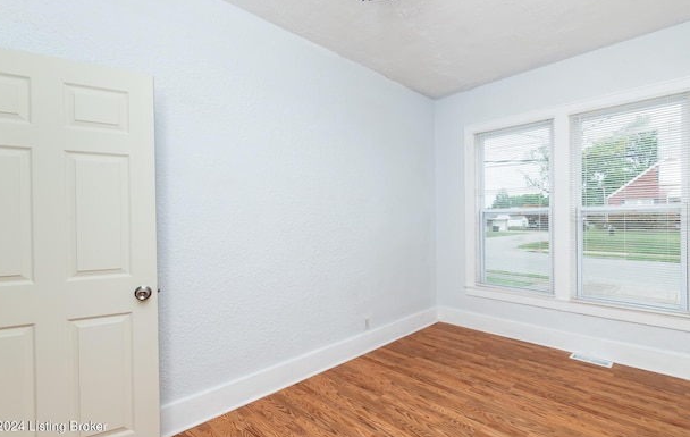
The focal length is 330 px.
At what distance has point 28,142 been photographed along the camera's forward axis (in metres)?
1.51

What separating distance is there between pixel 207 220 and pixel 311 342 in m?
1.37

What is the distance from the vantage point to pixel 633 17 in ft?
8.21

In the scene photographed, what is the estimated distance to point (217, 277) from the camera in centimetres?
227

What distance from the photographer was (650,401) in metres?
2.32

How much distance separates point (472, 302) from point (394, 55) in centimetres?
288

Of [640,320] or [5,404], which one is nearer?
[5,404]

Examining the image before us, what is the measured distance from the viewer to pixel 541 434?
1988 millimetres

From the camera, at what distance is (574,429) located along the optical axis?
2026 mm

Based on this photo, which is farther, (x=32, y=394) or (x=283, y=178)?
(x=283, y=178)

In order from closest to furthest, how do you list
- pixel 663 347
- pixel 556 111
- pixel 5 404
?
pixel 5 404 < pixel 663 347 < pixel 556 111

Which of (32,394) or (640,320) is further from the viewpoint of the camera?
(640,320)

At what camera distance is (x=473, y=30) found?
2.63 m

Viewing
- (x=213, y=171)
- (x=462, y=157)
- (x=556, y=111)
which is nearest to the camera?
(x=213, y=171)

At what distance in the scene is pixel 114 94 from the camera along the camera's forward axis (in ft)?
5.56

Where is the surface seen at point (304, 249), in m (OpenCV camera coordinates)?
(-0.34, 0.26, 2.77)

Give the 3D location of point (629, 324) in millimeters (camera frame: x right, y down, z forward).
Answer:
(2511, 931, 2886)

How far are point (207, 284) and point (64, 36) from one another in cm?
158

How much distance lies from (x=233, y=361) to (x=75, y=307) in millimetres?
1075

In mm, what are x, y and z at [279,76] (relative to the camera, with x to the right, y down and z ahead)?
(-518, -1128, 2607)

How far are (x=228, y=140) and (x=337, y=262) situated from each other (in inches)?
55.5

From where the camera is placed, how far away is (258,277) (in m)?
2.47

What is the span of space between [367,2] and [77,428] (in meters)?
3.01
